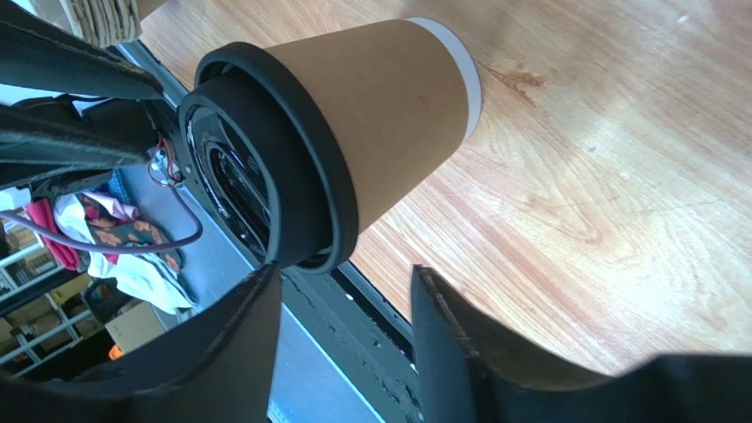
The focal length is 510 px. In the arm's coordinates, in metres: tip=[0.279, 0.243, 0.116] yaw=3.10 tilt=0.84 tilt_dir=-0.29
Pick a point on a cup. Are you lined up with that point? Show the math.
Cup: pixel (380, 111)
Going straight down, the gripper lands at: (536, 144)
Error right in the image ≈ -0.027 m
Error up in the image ≈ 0.028 m
Image right, in the arm's axes = (cos(yaw), sin(yaw)) = (cos(3.10), sin(3.10)) = (-0.999, 0.042)
Image up, in the arm's axes = (-sin(yaw), cos(yaw)) = (-0.042, -0.999)
Move = error right * image right + error up * image up = -0.027 * (-0.999, 0.042) + 0.028 * (-0.042, -0.999) = (0.026, -0.029) m
New position = tip + move = (0.279, 0.243) + (0.026, -0.029) = (0.305, 0.214) m
Length of the move = sqrt(0.026^2 + (-0.029)^2) = 0.039 m
Lined up (within 0.02 m)? 0.039 >= 0.02, so no
